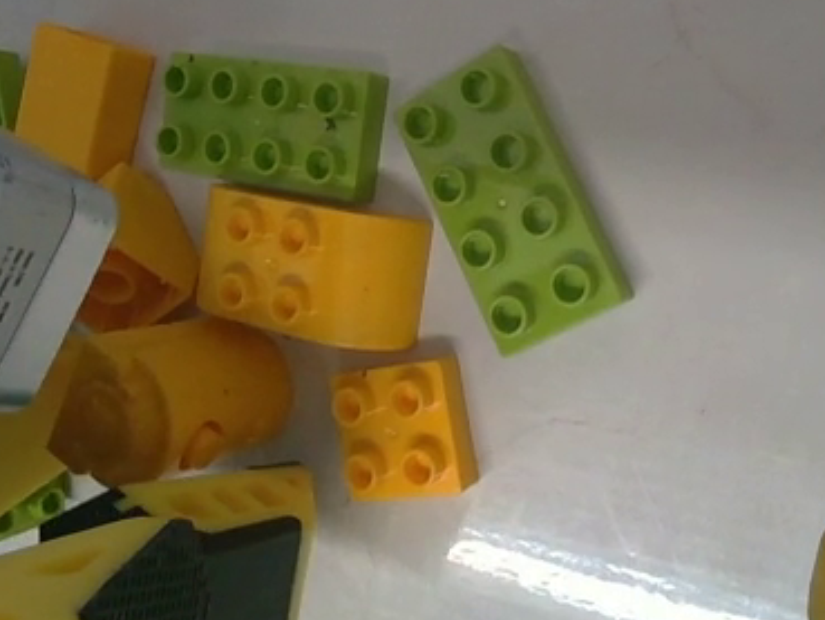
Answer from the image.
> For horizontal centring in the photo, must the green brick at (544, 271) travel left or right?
Left
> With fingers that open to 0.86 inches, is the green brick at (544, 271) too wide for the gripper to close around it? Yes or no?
Yes
